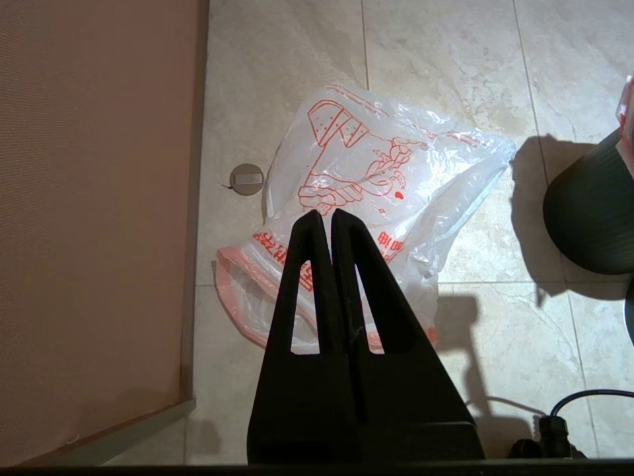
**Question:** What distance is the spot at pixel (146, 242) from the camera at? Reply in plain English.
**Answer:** The spot at pixel (146, 242) sits 475 mm from the camera.

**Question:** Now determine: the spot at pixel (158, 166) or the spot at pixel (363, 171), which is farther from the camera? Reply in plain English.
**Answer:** Of the spot at pixel (158, 166) and the spot at pixel (363, 171), the camera is farther from the spot at pixel (363, 171).

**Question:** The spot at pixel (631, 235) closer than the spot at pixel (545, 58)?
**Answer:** Yes.

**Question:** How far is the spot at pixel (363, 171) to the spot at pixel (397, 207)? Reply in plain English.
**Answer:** distance from the spot at pixel (363, 171) to the spot at pixel (397, 207) is roughly 90 mm

